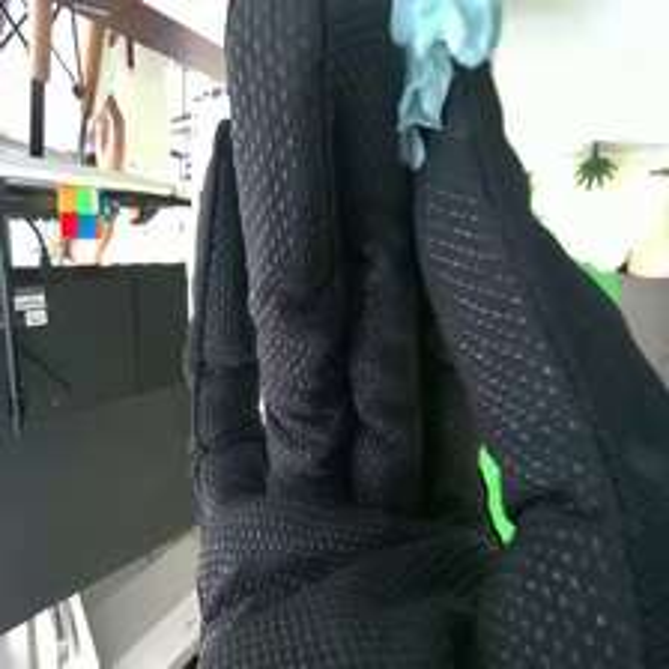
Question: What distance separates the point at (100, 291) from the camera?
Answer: 664 millimetres

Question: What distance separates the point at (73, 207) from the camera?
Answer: 561 millimetres

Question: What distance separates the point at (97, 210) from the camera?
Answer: 585 millimetres

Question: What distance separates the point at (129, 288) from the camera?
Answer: 701 millimetres

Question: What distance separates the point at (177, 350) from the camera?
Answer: 773 millimetres

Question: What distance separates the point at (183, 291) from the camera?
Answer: 776 millimetres

